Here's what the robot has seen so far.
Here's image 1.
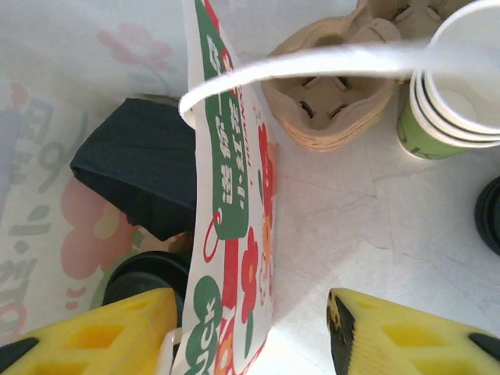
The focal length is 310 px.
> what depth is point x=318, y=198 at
34.1cm
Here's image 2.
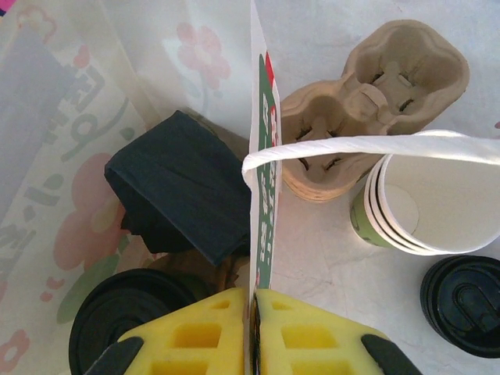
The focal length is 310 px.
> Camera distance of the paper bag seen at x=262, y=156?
9.1cm
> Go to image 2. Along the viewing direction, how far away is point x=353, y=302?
33.2cm
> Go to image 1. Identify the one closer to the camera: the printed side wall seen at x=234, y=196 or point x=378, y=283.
the printed side wall seen at x=234, y=196
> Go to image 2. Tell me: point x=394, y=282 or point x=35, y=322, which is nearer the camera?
point x=35, y=322
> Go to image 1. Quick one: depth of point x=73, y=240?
21.4cm
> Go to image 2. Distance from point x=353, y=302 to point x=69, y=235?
28.3cm
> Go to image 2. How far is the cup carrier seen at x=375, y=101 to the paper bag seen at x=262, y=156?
25.1cm
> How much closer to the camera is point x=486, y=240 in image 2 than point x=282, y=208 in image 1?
14.8cm
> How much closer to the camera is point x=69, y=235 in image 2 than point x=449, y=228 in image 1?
9.1cm
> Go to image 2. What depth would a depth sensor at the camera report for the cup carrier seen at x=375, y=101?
29.7cm
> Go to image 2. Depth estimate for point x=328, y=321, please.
6.9cm
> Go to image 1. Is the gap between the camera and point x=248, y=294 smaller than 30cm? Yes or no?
yes
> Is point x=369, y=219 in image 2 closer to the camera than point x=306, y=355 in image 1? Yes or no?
yes
